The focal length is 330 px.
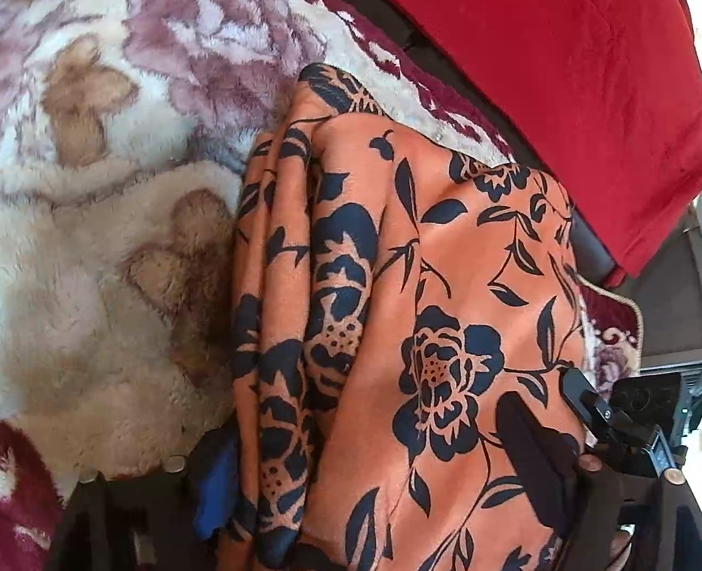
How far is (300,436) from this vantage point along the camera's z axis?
0.288 ft

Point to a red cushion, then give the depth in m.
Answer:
(570, 70), 0.308 m

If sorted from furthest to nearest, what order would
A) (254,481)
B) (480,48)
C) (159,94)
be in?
1. (480,48)
2. (159,94)
3. (254,481)

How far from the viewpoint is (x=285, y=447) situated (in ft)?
0.278

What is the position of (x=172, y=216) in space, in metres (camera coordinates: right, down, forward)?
(-0.067, -0.026, 0.109)

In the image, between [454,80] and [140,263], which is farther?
[454,80]

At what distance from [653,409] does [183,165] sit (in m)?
0.351

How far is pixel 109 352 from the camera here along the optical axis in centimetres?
8.6

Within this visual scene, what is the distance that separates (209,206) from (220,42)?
9.7 cm

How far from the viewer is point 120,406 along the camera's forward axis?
0.084 meters

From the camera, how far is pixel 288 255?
9.8 centimetres

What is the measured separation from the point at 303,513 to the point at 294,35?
0.813ft

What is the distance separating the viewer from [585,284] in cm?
60.8

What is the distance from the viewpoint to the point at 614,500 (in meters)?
0.047

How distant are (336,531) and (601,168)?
598mm

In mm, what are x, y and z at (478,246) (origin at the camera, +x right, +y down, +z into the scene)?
(59, -19, 146)

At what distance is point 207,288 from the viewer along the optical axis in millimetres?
116

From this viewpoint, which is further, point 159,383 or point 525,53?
point 525,53
